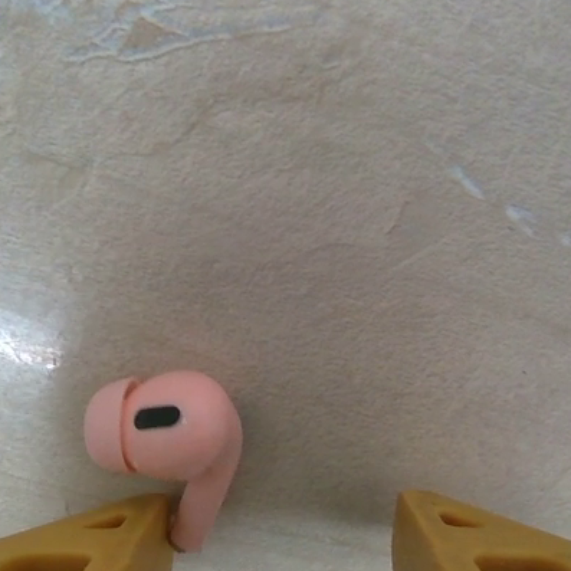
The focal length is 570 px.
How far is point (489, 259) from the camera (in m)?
0.082
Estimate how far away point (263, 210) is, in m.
0.078
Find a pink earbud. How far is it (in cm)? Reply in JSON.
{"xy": [170, 426], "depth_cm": 7.7}
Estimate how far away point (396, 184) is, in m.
0.078
